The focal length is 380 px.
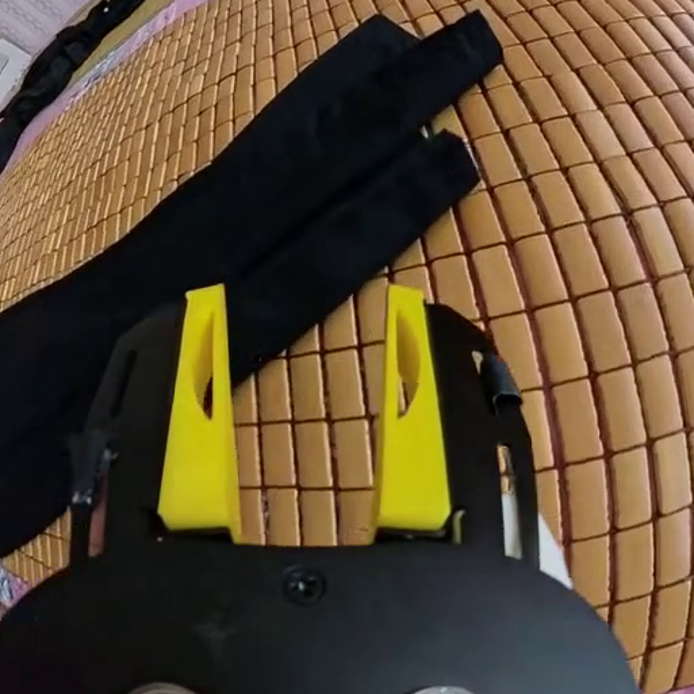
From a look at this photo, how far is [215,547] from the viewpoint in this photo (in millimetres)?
52

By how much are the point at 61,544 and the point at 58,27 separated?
6.692 feet

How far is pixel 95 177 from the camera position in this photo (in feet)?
1.381

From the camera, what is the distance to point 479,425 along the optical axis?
0.258 feet

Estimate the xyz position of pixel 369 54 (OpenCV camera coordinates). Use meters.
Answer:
(0.026, -0.247, 0.263)

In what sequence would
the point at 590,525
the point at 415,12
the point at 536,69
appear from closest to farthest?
the point at 590,525
the point at 536,69
the point at 415,12

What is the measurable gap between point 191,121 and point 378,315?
328 mm

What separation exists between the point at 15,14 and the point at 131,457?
220.8 centimetres

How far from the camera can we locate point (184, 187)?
31.2 centimetres

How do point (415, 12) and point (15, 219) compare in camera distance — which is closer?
point (415, 12)

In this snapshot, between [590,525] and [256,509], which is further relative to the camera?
[256,509]

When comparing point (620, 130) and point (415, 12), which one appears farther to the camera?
point (415, 12)

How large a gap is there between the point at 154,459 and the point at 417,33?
373mm

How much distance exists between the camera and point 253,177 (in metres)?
0.281

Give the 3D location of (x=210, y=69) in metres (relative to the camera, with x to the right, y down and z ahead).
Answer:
(-0.167, -0.342, 0.368)

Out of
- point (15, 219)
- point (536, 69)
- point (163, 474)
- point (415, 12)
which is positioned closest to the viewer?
point (163, 474)

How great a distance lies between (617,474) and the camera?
6.56 inches

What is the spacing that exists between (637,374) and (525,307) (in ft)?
0.240

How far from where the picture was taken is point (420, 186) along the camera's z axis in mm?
228

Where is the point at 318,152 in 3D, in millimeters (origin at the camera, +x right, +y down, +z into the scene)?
(-20, -147, 262)

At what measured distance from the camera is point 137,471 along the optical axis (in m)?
0.065

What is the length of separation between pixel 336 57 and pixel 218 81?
175 millimetres

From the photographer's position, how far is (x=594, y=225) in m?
0.190
